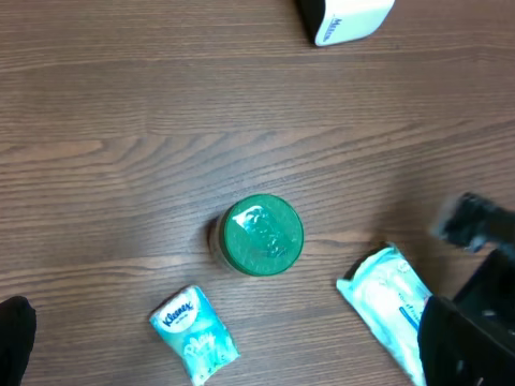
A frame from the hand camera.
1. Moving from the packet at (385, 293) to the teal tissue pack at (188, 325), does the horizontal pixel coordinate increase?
no
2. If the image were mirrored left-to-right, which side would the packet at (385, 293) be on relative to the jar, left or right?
left
